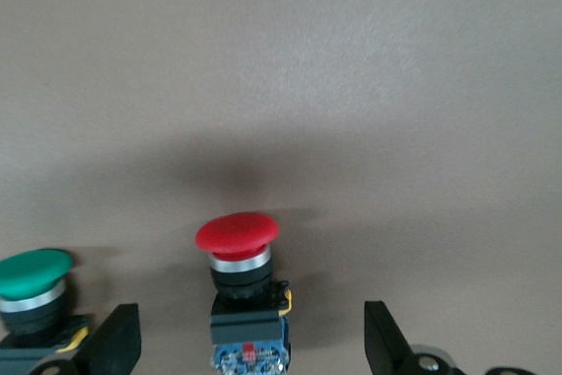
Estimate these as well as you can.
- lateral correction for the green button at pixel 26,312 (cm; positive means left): +11
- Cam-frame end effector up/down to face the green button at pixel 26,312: down
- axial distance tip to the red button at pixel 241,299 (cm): 2
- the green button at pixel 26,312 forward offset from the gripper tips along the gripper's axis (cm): 2
